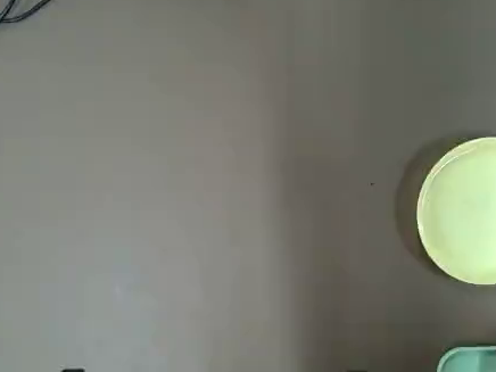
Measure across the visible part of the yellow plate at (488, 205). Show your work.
True span ≈ 18.5 cm
Opposite edges: (489, 138), (489, 283)
Apparent span = 283 - 138 = 145 px
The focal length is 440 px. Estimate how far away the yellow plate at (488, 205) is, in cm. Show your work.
Distance from the camera = focal length * true span / apparent span = 440 * 18.5 / 145 = 56.1 cm
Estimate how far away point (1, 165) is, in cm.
54.9
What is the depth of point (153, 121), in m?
0.55
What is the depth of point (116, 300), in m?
0.57
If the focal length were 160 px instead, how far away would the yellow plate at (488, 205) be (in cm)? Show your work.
Distance from the camera = focal length * true span / apparent span = 160 * 18.5 / 145 = 20.4 cm
